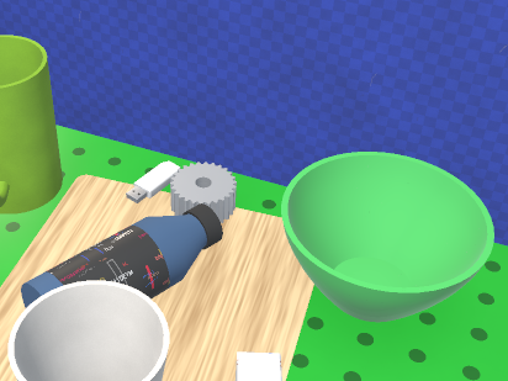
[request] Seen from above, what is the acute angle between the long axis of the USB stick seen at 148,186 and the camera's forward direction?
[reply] roughly 33 deg
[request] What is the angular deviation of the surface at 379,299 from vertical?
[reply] roughly 18 deg
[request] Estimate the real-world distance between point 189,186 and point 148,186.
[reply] roughly 3.9 cm
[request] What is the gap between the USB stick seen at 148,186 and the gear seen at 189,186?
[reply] roughly 1.1 cm
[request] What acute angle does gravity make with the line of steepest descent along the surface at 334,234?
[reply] roughly 33 deg
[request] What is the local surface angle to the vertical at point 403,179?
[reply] roughly 21 deg
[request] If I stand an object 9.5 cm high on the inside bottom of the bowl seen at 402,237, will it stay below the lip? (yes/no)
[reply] no
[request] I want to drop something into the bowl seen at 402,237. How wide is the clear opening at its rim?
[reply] roughly 12.5 cm
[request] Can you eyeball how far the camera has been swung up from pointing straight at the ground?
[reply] roughly 50 deg
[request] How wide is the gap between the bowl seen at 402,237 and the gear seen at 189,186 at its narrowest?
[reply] roughly 6.4 cm
